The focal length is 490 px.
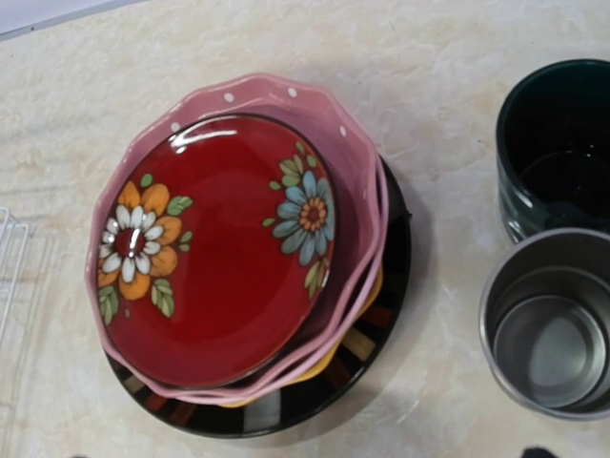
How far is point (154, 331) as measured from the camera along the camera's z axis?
0.875 ft

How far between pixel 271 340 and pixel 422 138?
0.577 ft

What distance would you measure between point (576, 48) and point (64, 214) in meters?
0.443

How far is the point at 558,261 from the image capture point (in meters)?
0.213

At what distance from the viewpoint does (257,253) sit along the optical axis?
0.259 m

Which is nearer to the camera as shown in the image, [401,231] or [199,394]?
[199,394]

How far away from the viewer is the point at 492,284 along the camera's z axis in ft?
0.623

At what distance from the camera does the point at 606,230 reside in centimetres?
18.4

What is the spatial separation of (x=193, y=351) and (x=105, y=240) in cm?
9.9

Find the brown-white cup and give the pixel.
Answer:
[548,324]

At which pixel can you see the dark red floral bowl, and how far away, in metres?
(214,243), 0.274 metres

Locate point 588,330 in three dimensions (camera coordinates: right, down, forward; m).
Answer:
(0.157, 0.055, 0.239)

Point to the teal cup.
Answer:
(558, 143)

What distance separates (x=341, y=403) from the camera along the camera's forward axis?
0.274 meters

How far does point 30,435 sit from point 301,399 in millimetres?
241

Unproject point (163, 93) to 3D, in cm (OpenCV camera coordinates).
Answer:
(-12.7, -12.6, 43.2)

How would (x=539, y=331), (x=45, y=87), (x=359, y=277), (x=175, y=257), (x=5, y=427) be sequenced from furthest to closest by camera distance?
1. (x=45, y=87)
2. (x=5, y=427)
3. (x=175, y=257)
4. (x=539, y=331)
5. (x=359, y=277)

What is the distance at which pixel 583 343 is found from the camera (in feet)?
0.782

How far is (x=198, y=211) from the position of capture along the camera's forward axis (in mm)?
285

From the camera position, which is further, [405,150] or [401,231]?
[405,150]
